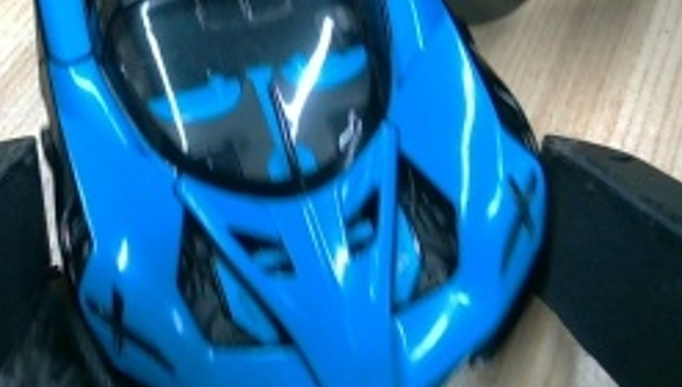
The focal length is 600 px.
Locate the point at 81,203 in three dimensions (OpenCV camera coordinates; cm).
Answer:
(-3.5, 0.1, 7.6)

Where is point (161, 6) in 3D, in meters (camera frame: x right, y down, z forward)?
(-0.024, -0.024, 0.076)

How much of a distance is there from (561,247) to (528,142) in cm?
1.5

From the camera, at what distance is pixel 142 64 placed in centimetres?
7.5

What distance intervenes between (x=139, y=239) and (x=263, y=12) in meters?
0.034

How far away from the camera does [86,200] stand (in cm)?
7.5

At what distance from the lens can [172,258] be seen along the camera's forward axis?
0.251 ft

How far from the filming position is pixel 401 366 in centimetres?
8.0

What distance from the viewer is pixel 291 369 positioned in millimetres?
73

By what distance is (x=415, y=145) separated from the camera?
0.267 ft

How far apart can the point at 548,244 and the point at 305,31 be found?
0.149ft

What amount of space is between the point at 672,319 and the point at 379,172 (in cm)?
3.6

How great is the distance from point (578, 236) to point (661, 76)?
0.058 meters

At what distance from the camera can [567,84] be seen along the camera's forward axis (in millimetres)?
123

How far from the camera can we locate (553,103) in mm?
121

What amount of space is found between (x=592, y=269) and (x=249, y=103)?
0.049 metres

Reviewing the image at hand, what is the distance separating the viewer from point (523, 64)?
4.87 inches

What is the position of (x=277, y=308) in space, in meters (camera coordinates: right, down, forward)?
(-0.008, 0.014, 0.073)
